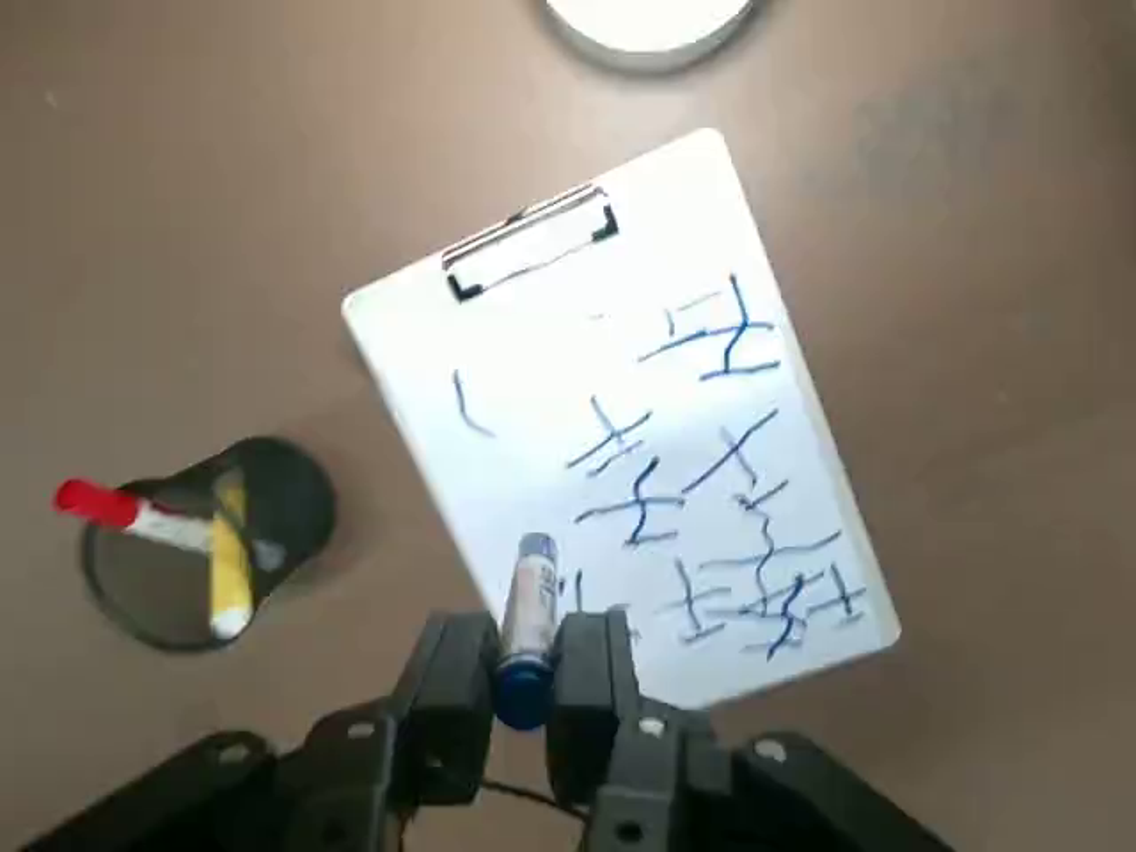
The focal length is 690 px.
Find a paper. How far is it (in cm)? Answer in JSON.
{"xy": [622, 409], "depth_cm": 38.0}
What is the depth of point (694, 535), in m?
0.394
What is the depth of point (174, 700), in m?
0.455
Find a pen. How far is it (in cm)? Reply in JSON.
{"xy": [528, 622], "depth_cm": 14.6}
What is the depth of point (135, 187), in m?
0.376
